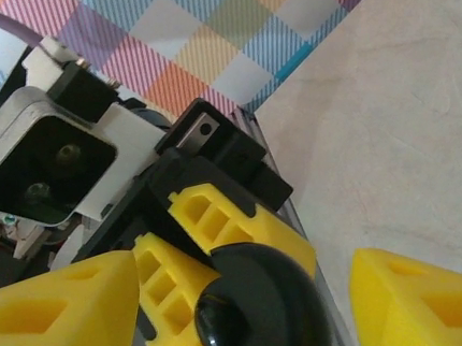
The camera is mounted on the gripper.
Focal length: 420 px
Determine the vertical component, in the gripper camera image, of the rounded black lid's offset from the gripper's pointing line. Report lengths in centimetres. Positive means up. -1.3
Sideways adjustment for the rounded black lid, in centimetres? Count right as positive. 0.7
